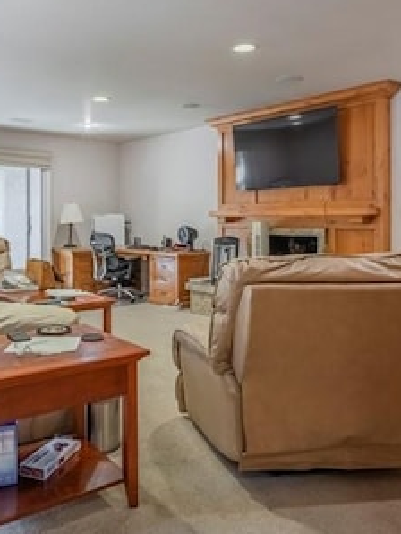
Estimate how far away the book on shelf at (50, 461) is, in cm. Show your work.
Endpoints: (25, 478), (76, 437)
Actual size ≈ 26.7 cm
Apparent size = sqrt((76 - 25)^2 + (478 - 437)^2) = 65 px
Focal length ≈ 520 px
Depth = focal length * actual size / apparent size = 520 * 26.7 / 65 = 213.6 cm
